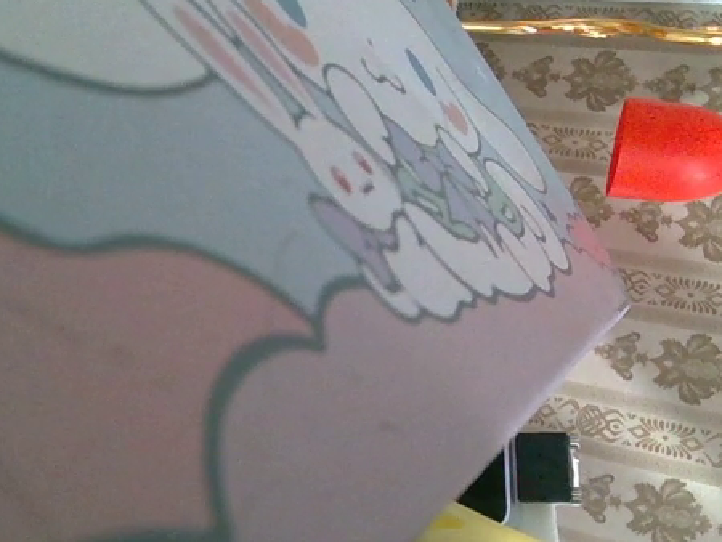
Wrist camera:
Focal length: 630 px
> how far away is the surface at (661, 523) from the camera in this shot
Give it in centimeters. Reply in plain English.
The z-distance from the camera to the surface at (661, 523) is 60.0 cm.
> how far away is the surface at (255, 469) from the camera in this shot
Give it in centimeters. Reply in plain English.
The z-distance from the camera to the surface at (255, 469) is 5.8 cm.
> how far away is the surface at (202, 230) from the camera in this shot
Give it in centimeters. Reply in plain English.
The z-distance from the camera to the surface at (202, 230) is 6.5 cm.
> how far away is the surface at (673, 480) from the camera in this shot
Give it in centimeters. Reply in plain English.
The z-distance from the camera to the surface at (673, 480) is 60.5 cm.
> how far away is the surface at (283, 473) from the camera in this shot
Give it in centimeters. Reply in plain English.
The z-distance from the camera to the surface at (283, 473) is 6.0 cm.
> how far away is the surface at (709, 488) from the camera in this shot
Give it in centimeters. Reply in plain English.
The z-distance from the camera to the surface at (709, 488) is 59.7 cm.
